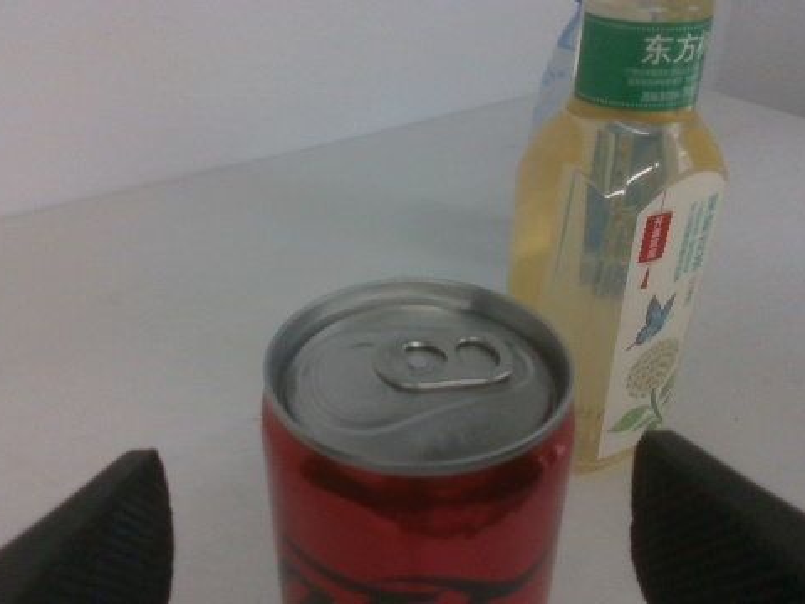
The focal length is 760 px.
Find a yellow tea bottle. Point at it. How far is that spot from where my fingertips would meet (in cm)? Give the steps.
Where the fingertips would meet: pixel (405, 499), depth ~ 11.9 cm
Yellow tea bottle: pixel (621, 170), depth ~ 25.0 cm
Forward = object depth - fingertip depth = 25.0 - 11.9 = 13.1 cm
Right of the fingertips ~ 7.5 cm
Down from the fingertips ~ -7.4 cm
Total distance = sqrt(forward**2 + right**2 + down**2) = sqrt(13.1**2 + 7.5**2 + (-7.4)**2) = 16.8 cm
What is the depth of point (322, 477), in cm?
18.7
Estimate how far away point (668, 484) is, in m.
0.105
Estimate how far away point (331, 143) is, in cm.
64.6
